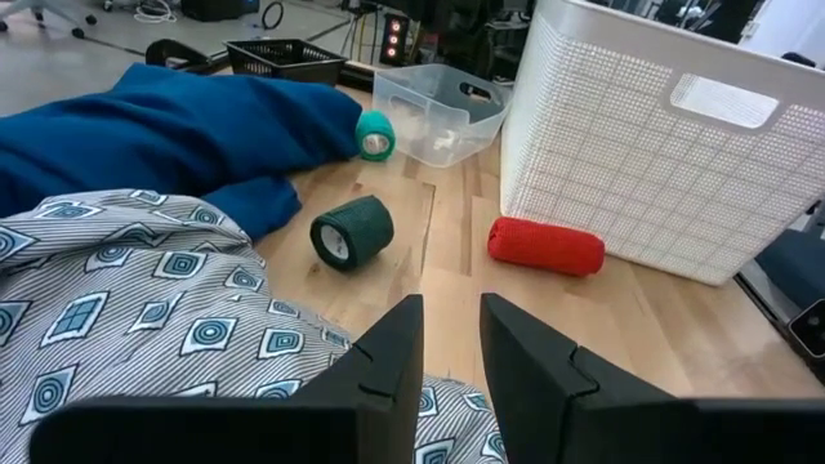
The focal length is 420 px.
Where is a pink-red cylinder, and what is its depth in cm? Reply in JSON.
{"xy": [544, 245], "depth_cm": 37.7}
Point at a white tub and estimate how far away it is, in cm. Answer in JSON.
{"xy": [645, 169], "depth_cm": 37.4}
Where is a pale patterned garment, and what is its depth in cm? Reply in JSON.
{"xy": [143, 324], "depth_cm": 15.8}
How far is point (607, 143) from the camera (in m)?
0.365
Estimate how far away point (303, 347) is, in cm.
16.9
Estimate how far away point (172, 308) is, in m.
0.164
